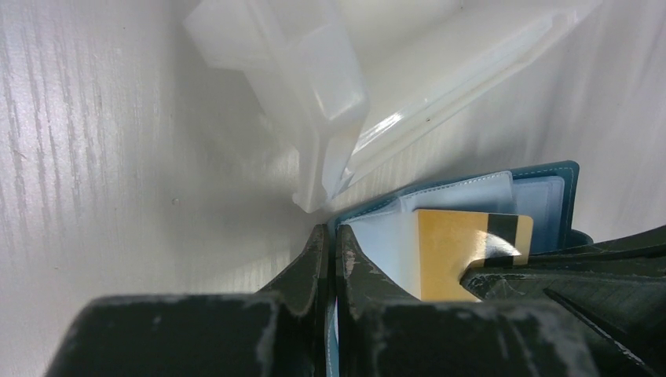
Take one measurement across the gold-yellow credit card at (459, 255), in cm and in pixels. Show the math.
True size ≈ 5.1 cm
Endpoints: (419, 255), (528, 255)
Size in pixels = 528 − 419 = 109 px
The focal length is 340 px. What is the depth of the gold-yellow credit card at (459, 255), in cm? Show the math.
Distance = focal length × true size ÷ size in pixels = 340 × 5.1 ÷ 109 = 15.9 cm
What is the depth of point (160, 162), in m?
0.11
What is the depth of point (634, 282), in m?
0.13
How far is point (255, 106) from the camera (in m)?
0.12
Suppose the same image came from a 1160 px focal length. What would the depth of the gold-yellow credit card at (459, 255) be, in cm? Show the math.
Distance = focal length × true size ÷ size in pixels = 1160 × 5.1 ÷ 109 = 54.3 cm
